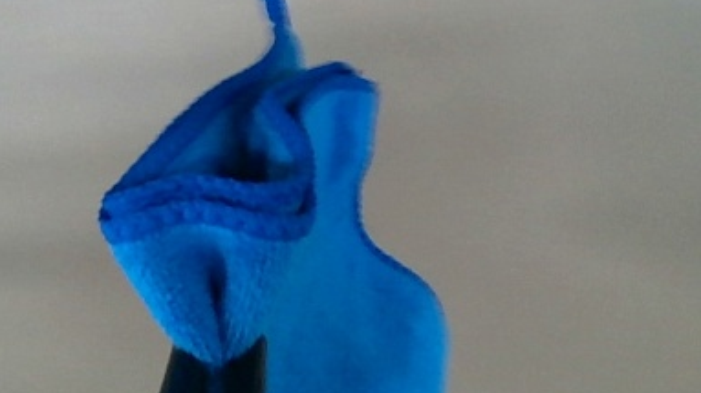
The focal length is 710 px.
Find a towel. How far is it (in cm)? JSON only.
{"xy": [231, 225], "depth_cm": 14.2}
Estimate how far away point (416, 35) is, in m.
0.444
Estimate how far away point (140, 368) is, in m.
0.592
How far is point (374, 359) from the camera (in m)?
0.158
